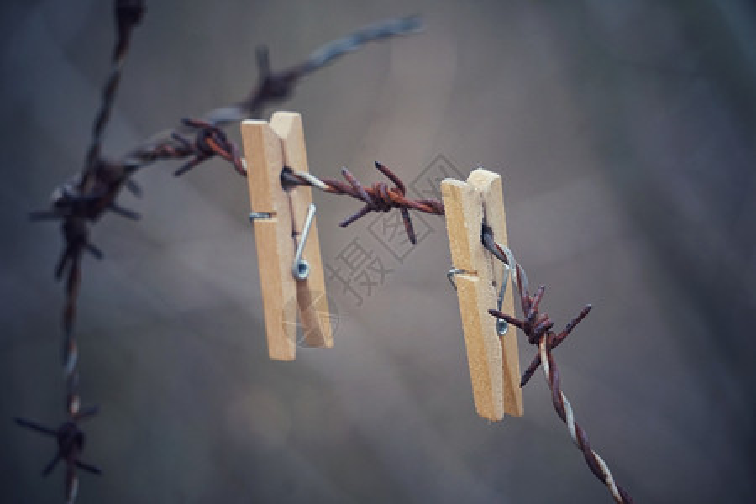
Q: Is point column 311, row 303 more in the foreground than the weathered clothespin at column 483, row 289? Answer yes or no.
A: No
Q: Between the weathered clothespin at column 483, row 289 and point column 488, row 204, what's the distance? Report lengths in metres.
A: 0.024 metres
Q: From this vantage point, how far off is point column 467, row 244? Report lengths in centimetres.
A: 31.2 centimetres
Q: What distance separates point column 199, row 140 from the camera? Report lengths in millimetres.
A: 362 millimetres
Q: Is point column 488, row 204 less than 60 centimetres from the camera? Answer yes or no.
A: Yes
